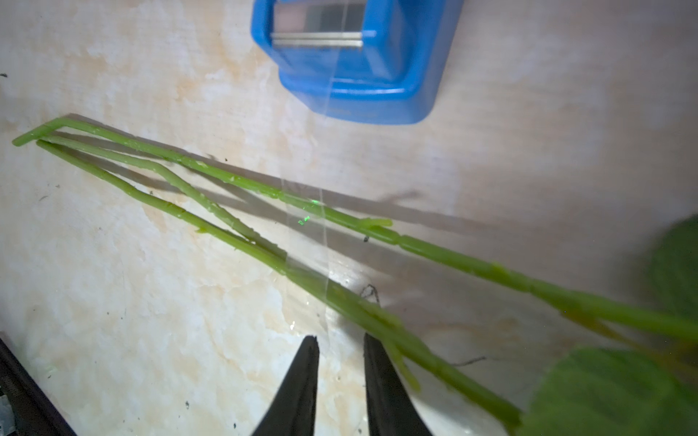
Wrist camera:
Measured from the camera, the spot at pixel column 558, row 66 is 2.9 in away.
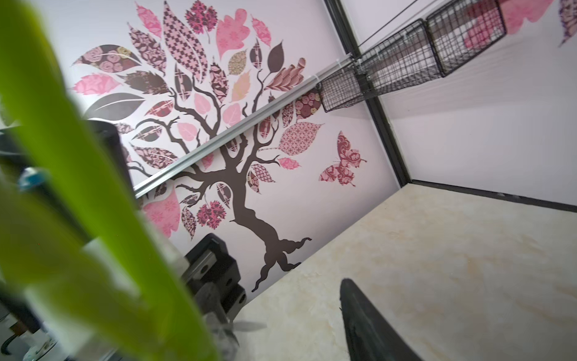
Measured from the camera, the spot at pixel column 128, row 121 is 21.6 in away.
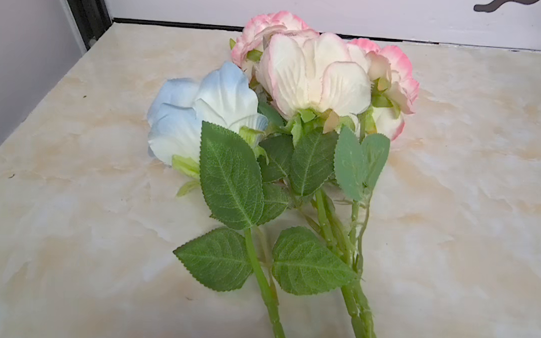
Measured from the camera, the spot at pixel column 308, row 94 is 8.7 in away.
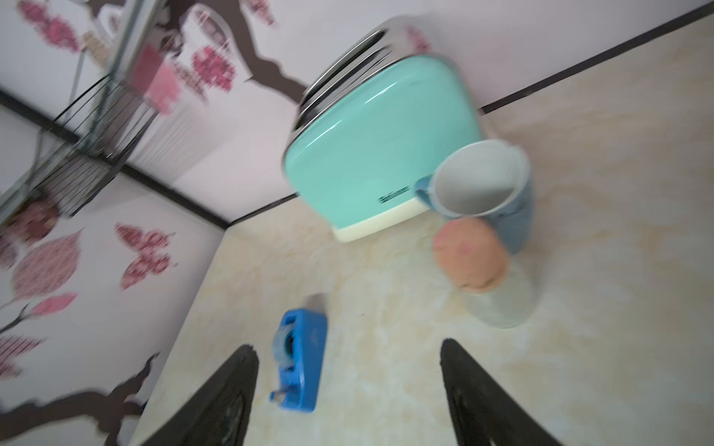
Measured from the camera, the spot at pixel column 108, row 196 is 28.1 in away.
